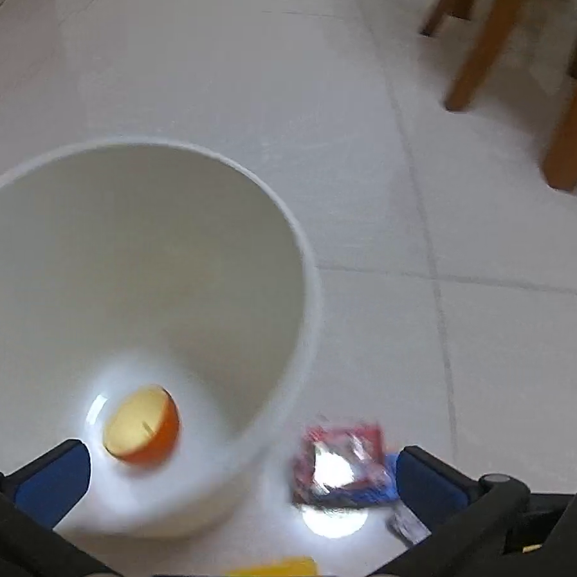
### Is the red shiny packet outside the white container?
Yes, it's outside.

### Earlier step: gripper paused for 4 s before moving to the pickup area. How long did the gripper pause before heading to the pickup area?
It paused for 4 s.

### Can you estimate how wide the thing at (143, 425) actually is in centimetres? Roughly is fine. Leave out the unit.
6

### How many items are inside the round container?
Just one

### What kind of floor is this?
Pale tiled floor

